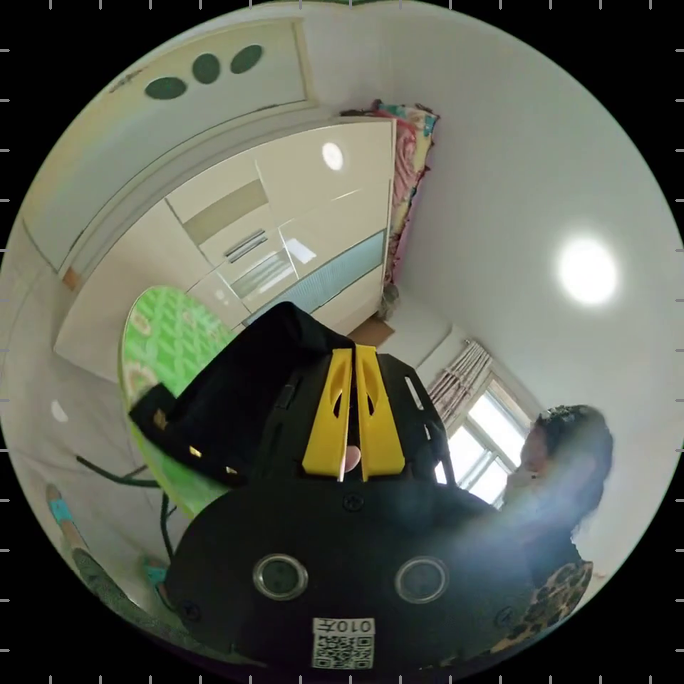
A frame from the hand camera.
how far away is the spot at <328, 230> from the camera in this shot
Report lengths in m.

Approx. 1.10 m.

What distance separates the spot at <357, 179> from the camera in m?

Approx. 0.91 m.

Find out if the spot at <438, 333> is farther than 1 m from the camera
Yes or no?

Yes.

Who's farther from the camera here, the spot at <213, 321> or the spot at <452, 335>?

The spot at <452, 335>.

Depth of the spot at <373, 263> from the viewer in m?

Approx. 1.76 m.

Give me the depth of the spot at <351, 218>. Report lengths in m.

Approx. 1.14 m.

